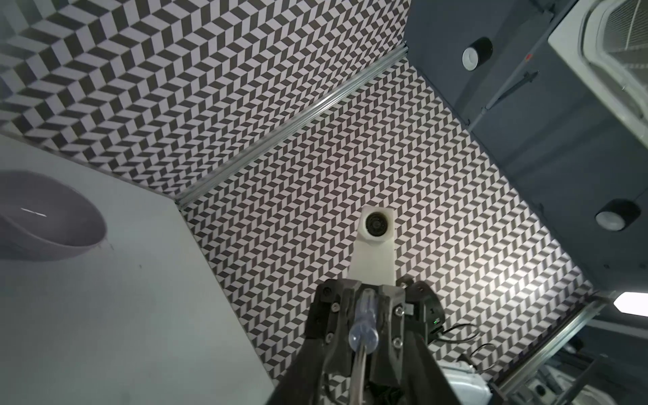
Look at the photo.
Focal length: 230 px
- Which is nearer to the camera, would you say: the point at column 96, row 335 or the point at column 203, row 34?
- Going with the point at column 96, row 335.
- Which object, the point at column 392, row 97 or the point at column 80, row 162, has more distance to the camera?
- Probably the point at column 392, row 97.
- What's the depth to the point at column 241, row 267?
- About 70.4 centimetres.
- Is the point at column 186, row 361 less than 21 centimetres out from the lens? True or false?
- False
- I'd like the distance from the camera to the point at column 258, row 48.
- About 54.0 centimetres.
- how far the point at column 203, row 34 from the point at column 241, row 267
- That's roughly 55.7 centimetres.
